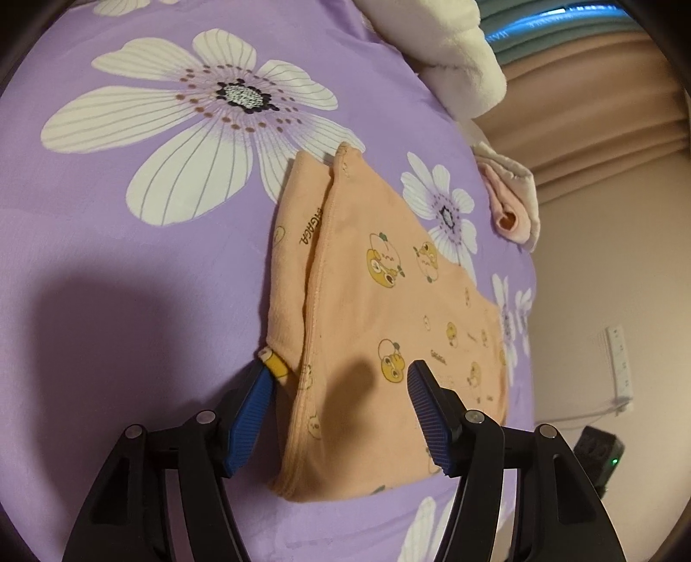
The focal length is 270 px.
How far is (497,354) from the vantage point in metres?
0.338

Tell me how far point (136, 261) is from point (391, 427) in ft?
0.499

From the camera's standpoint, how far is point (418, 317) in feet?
0.664

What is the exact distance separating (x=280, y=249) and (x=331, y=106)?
0.675 feet

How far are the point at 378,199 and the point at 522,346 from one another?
2.211ft

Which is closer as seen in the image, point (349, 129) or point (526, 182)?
point (349, 129)

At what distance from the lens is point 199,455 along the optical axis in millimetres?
55

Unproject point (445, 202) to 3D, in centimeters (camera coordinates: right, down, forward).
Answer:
(16.8, -15.5, 39.8)

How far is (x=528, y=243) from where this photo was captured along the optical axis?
0.642 meters

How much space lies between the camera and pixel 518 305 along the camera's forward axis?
2.342ft

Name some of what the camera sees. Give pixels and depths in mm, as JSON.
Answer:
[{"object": "small yellow tag", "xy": [274, 363], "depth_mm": 108}]

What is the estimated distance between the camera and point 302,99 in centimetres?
19.9

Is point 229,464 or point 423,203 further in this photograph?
point 423,203

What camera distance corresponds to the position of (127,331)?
73mm

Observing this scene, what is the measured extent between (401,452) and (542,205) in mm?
1773

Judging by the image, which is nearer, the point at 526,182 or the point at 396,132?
the point at 396,132

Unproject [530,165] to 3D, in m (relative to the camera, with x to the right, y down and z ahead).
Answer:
(1.052, -0.734, 1.092)

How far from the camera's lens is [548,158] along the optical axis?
1010 mm
